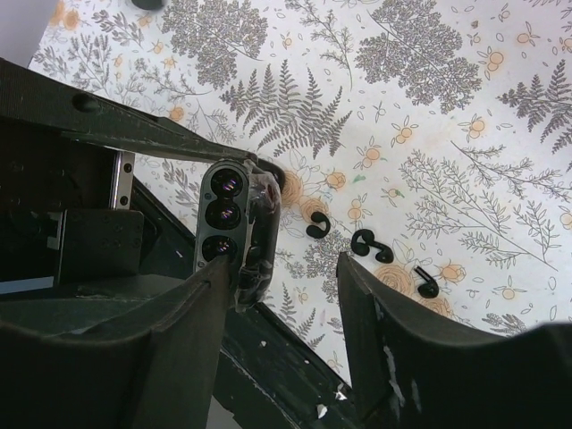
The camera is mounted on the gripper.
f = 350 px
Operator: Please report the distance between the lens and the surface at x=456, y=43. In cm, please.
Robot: ~31.7 cm
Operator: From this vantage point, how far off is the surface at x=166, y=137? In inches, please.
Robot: ~6.4 in
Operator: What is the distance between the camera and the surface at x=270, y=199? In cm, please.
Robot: ~16.7 cm
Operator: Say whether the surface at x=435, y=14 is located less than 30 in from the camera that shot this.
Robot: Yes
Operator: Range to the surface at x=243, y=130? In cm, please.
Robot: ~39.9 cm
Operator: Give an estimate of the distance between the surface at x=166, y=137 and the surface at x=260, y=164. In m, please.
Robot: ~0.211 m
